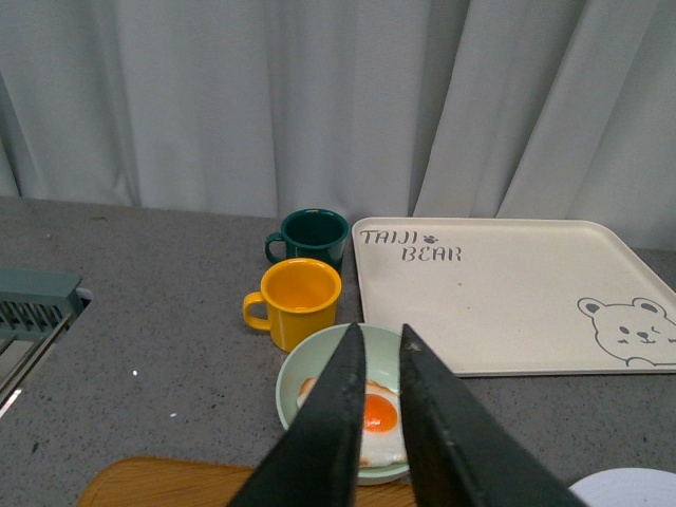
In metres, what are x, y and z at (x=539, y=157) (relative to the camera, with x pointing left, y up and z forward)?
(-0.268, 0.136, 0.557)

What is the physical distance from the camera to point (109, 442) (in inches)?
13.52

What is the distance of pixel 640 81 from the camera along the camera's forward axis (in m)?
0.500

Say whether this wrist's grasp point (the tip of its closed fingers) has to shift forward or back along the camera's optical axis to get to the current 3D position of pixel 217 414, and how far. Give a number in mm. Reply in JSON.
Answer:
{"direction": "forward", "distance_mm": 265}

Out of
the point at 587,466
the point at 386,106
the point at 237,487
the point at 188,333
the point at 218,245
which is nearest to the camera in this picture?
the point at 237,487

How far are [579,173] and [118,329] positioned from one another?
0.609 meters

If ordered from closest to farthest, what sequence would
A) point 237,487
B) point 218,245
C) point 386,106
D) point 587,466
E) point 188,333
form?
point 237,487
point 587,466
point 188,333
point 386,106
point 218,245

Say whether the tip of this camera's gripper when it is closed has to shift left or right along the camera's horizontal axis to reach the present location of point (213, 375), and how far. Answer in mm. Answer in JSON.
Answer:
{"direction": "left", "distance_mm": 128}

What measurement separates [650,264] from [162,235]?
27.15 inches

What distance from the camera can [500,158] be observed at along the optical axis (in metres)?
0.575

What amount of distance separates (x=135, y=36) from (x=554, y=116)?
515 mm

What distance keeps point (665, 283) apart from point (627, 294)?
8.0 cm

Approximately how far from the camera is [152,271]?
1.712ft

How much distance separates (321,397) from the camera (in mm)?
73

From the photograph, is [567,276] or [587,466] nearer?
[587,466]

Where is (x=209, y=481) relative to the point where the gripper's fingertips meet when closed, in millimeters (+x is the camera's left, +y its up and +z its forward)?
(105, -145, 208)

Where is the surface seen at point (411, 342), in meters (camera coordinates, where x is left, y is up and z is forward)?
(-0.016, -0.018, 0.091)

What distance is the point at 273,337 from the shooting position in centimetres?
42.7

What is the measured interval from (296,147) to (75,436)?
0.409 m

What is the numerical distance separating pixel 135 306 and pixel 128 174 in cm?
24.9

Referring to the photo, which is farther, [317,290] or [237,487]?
[317,290]

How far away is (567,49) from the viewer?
47.5cm

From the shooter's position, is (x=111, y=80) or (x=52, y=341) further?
(x=111, y=80)

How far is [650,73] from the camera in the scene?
1.619 feet

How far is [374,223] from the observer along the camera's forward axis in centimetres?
61.6

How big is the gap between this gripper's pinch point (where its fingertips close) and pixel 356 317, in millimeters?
373

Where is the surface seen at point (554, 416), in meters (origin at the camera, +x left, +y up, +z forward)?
(-0.199, -0.144, 0.385)
